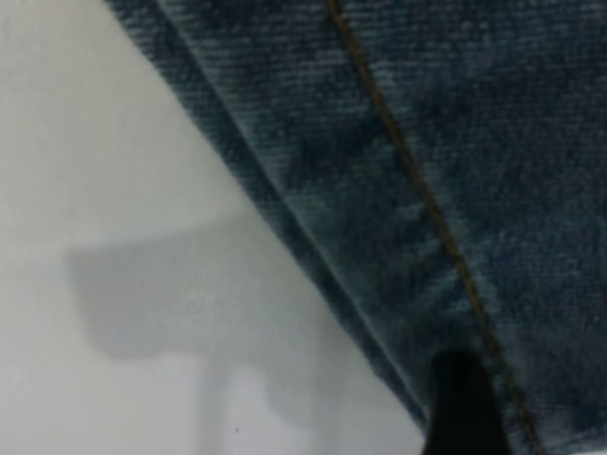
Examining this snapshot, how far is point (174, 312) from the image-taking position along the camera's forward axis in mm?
125

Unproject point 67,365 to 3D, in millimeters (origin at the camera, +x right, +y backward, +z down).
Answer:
(-42, -131, 25)

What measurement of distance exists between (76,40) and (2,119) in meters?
0.016

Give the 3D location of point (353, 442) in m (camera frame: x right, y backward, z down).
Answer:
(0.010, -0.148, 0.045)

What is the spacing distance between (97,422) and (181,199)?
55 mm

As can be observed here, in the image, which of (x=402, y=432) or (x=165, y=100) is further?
(x=402, y=432)

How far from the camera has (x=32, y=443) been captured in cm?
14.3

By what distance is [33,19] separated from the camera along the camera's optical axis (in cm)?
9.4

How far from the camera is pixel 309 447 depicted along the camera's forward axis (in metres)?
0.148

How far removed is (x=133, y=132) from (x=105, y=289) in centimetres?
3.1

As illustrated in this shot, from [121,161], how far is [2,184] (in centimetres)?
1.8

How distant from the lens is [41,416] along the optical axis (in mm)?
138

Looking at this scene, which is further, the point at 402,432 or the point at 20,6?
the point at 402,432

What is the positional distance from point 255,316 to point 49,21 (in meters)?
0.058

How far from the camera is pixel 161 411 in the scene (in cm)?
13.8

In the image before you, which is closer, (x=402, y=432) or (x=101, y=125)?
(x=101, y=125)

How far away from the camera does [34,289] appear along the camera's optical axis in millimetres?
121

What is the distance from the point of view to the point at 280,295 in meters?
0.123

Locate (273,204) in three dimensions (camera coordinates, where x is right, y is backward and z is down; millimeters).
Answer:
(-4, -105, -3)

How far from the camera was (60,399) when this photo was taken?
136mm
